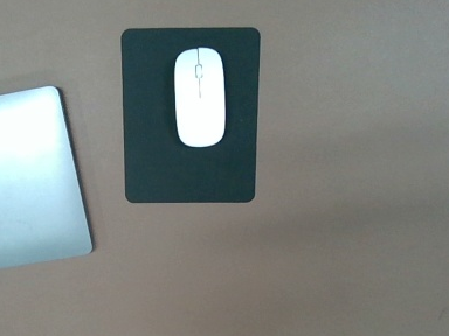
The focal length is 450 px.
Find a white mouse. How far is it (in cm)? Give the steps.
Location: (198, 68)
Edge pixels: (197, 48), (202, 146)
Size in pixels = √((202 − 197)² + (146 − 48)²) = 98 px
Actual size ≈ 11.2 cm
Depth = focal length × actual size ÷ size in pixels = 450 × 11.2 ÷ 98 = 51.4 cm
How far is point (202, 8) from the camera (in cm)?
52.9
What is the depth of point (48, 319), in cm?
62.2
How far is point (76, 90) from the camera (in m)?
0.551
